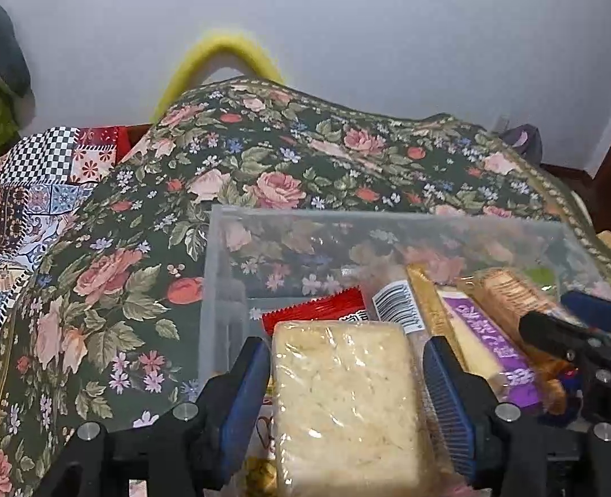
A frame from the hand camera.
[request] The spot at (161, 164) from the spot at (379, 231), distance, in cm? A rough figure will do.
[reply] around 28 centimeters
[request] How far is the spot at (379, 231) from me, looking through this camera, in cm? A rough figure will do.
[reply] around 19 centimeters
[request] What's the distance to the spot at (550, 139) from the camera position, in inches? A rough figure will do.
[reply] around 59 inches
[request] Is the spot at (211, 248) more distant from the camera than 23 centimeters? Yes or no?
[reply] no
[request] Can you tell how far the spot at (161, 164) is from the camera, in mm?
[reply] around 368 millimeters
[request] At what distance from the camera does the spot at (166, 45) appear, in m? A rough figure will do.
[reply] around 1.04 meters
